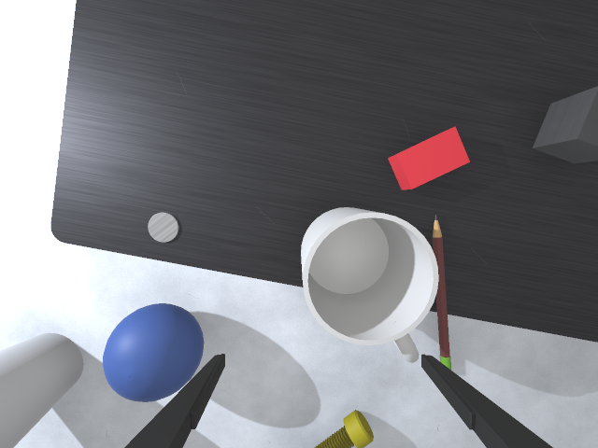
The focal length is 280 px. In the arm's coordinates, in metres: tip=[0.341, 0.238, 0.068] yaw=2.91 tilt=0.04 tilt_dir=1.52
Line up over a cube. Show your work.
Cube: at (571, 128)
Where the gripper would land: (316, 318)
Error right in the image ≈ 0.184 m
Error up in the image ≈ 0.118 m
Image right, in the arm's axes = (cos(yaw), sin(yaw)) = (cos(2.91), sin(2.91)) = (-0.973, 0.230)
Image up, in the arm's axes = (-sin(yaw), cos(yaw)) = (-0.230, -0.973)
Move = error right * image right + error up * image up = 0.184 * (-0.973, 0.230) + 0.118 * (-0.230, -0.973) = (-0.206, -0.072) m
Target = tip + move = (0.341, 0.238) + (-0.206, -0.072) = (0.135, 0.166) m
Length of the move = sqrt((-0.206)^2 + (-0.072)^2) = 0.218 m
Lined up to begin with (within 0.02 m)? 0.218 >= 0.02, so no
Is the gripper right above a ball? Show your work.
Ball: at (153, 353)
Where the gripper would land: (316, 318)
Error right in the image ≈ -0.103 m
Error up in the image ≈ -0.033 m
Image right, in the arm's axes = (cos(yaw), sin(yaw)) = (cos(2.91), sin(2.91)) = (-0.973, 0.230)
Image up, in the arm's axes = (-sin(yaw), cos(yaw)) = (-0.230, -0.973)
Move = error right * image right + error up * image up = -0.103 * (-0.973, 0.230) + (-0.033) * (-0.230, -0.973) = (0.108, 0.008) m
Target = tip + move = (0.341, 0.238) + (0.108, 0.008) = (0.449, 0.246) m
Length of the move = sqrt(0.108^2 + 0.008^2) = 0.108 m
Lined up (within 0.02 m)? 0.108 >= 0.02, so no
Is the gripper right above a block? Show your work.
Block: at (429, 160)
Where the gripper would land: (316, 318)
Error right in the image ≈ 0.087 m
Error up in the image ≈ 0.097 m
Image right, in the arm's axes = (cos(yaw), sin(yaw)) = (cos(2.91), sin(2.91)) = (-0.973, 0.230)
Image up, in the arm's axes = (-sin(yaw), cos(yaw)) = (-0.230, -0.973)
Move = error right * image right + error up * image up = 0.087 * (-0.973, 0.230) + 0.097 * (-0.230, -0.973) = (-0.107, -0.074) m
Target = tip + move = (0.341, 0.238) + (-0.107, -0.074) = (0.234, 0.164) m
Length of the move = sqrt((-0.107)^2 + (-0.074)^2) = 0.130 m
Lined up (within 0.02 m)? 0.130 >= 0.02, so no
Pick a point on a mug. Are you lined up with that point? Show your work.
Mug: at (368, 277)
Where the gripper would land: (316, 318)
Error right in the image ≈ 0.049 m
Error up in the image ≈ 0.001 m
Image right, in the arm's axes = (cos(yaw), sin(yaw)) = (cos(2.91), sin(2.91)) = (-0.973, 0.230)
Image up, in the arm's axes = (-sin(yaw), cos(yaw)) = (-0.230, -0.973)
Move = error right * image right + error up * image up = 0.049 * (-0.973, 0.230) + 0.001 * (-0.230, -0.973) = (-0.048, 0.010) m
Target = tip + move = (0.341, 0.238) + (-0.048, 0.010) = (0.293, 0.248) m
Length of the move = sqrt((-0.048)^2 + 0.010^2) = 0.049 m
Lined up (within 0.02 m)? 0.049 >= 0.02, so no
